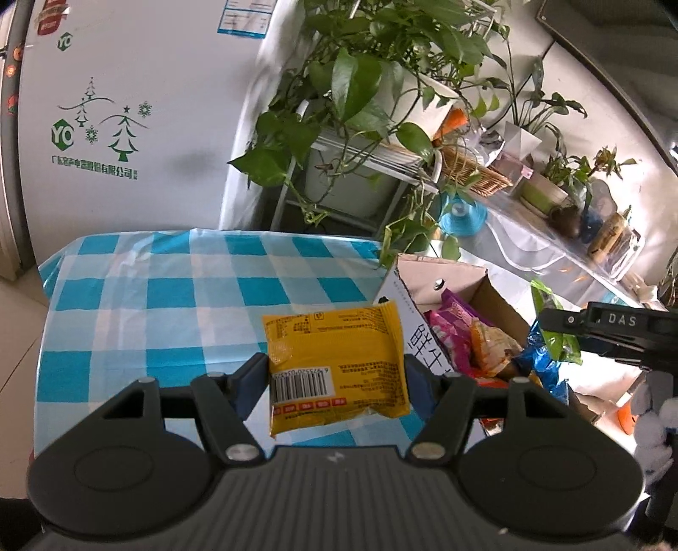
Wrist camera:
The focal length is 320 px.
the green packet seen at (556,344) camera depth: 19.8 centimeters
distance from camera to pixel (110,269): 31.0 centimeters
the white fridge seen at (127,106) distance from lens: 32.4 centimeters
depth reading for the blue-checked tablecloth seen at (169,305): 30.3 centimeters
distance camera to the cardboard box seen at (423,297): 43.0 centimeters
